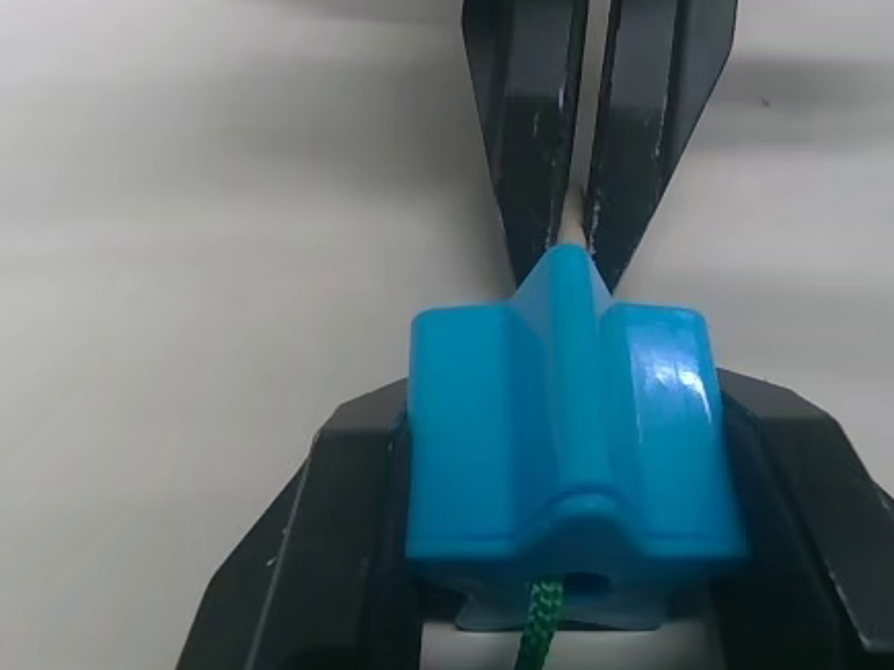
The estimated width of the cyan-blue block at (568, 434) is 1.1 in.
